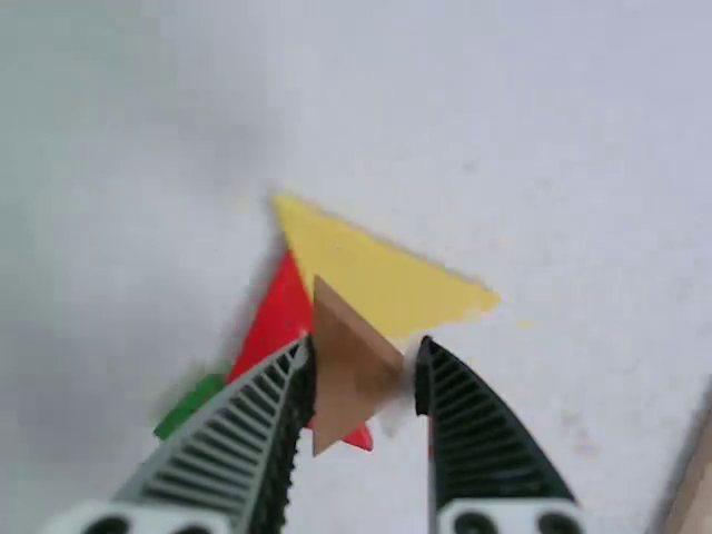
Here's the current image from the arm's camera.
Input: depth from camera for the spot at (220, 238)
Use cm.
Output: approx. 18.3 cm
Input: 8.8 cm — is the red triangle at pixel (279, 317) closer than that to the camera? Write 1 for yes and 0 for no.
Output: 0
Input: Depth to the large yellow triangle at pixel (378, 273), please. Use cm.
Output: approx. 17.6 cm
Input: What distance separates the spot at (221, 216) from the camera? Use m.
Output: approx. 0.179 m
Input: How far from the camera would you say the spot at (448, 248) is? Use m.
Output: approx. 0.180 m
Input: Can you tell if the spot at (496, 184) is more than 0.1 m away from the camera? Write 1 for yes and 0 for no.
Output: 1
